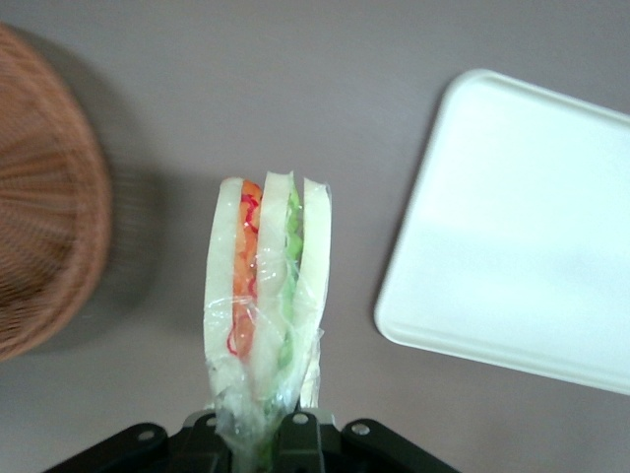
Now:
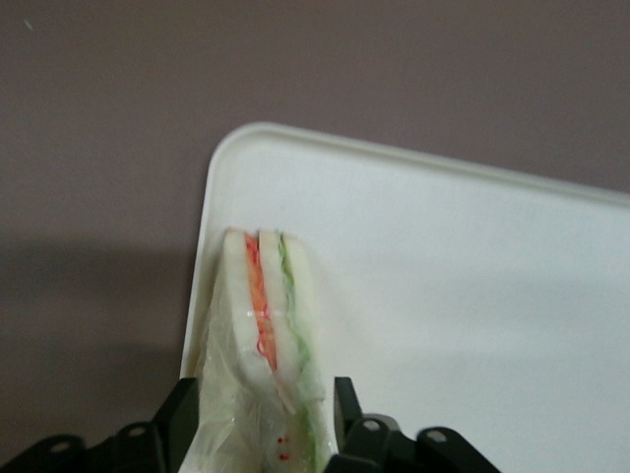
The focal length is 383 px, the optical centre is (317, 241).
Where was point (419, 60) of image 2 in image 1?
[611, 29]
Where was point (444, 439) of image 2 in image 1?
on the gripper
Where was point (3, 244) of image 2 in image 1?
[305, 139]
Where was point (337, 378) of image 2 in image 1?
on the gripper
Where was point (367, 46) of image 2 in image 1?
[572, 16]
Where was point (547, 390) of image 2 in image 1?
out of view
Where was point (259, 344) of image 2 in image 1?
moved
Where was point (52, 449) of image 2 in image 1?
on the gripper
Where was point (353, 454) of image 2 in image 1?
on the gripper
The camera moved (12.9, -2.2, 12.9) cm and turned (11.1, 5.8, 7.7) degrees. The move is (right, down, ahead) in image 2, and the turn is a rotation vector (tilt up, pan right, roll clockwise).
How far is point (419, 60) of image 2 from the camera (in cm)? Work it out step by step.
Same point in image 1: (611, 29)
Lens distortion: small
Without the rotation = (611, 29) rotated by (-11.1, -5.8, -7.7) degrees = (511, 98)
Shift in x = 511 − 419 = 92 px
Pixels from centre = 511 − 317 = 194 px
Depth = (focal length × move right − pixels from centre × move ahead) ÷ shift = (383 × 12.9 − 194 × 12.9) ÷ 92 = (4940.7 − 2502.6) ÷ 92 = 2438.1 ÷ 92 = 26.5 cm
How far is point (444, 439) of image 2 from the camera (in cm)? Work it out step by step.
Same point in image 1: it moves with the camera, so can't triangulate
Depth by eye ≈ 10.2 cm
